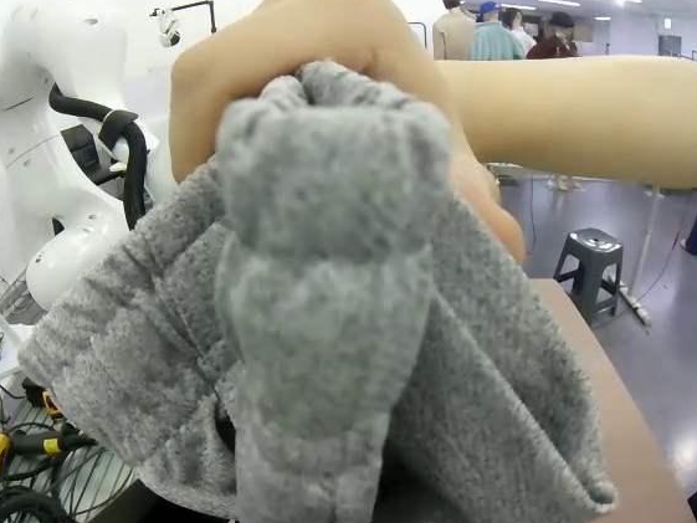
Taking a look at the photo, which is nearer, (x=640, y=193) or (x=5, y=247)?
(x=5, y=247)

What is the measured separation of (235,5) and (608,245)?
3093 millimetres

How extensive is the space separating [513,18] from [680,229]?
2.44 m

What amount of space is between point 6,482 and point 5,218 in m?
2.57

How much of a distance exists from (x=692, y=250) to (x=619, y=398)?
2.90 meters

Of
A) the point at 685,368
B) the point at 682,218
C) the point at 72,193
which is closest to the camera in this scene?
the point at 72,193

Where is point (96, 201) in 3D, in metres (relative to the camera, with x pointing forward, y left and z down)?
(0.652, 0.411, -0.100)

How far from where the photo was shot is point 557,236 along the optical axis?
2.99 metres

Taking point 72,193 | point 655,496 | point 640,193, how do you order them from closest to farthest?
1. point 655,496
2. point 72,193
3. point 640,193

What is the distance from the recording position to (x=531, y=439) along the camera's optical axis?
0.203 feet

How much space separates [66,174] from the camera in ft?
2.04

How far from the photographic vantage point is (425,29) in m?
3.76

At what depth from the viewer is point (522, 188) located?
12.755 feet

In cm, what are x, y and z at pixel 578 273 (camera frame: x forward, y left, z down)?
(215.1, -120.4, 5.9)

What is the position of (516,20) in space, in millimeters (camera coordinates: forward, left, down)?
(3684, -1615, -2308)

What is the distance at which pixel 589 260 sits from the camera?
199.1 cm

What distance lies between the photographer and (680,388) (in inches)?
63.38

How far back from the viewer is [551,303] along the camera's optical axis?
801 millimetres

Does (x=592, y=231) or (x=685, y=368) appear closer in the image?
(x=685, y=368)

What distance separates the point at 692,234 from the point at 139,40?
3.92 meters

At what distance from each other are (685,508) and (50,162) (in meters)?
1.03

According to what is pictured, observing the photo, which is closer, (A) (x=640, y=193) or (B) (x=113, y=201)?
(B) (x=113, y=201)

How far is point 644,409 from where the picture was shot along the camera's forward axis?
1558 millimetres
